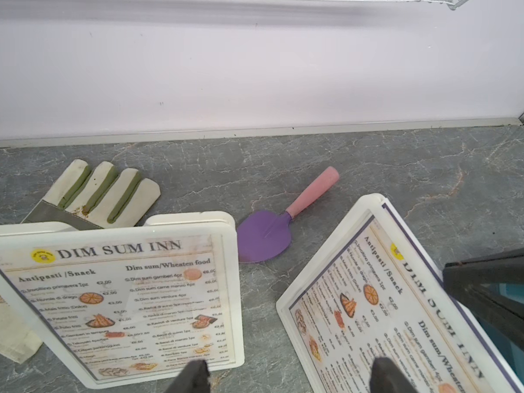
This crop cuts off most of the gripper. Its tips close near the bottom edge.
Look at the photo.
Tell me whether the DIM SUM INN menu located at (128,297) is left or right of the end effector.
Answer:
left
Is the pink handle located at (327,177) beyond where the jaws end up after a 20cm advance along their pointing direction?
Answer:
Yes.
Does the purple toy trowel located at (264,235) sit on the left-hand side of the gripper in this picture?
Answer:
Yes.
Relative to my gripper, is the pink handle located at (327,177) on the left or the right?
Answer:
right
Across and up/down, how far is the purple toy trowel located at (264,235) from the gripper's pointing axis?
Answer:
2.9cm left / 14.0cm down.
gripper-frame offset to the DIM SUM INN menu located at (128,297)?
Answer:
12.3cm left / 7.3cm down / 11.5cm forward.
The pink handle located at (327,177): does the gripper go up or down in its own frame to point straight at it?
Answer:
Down.
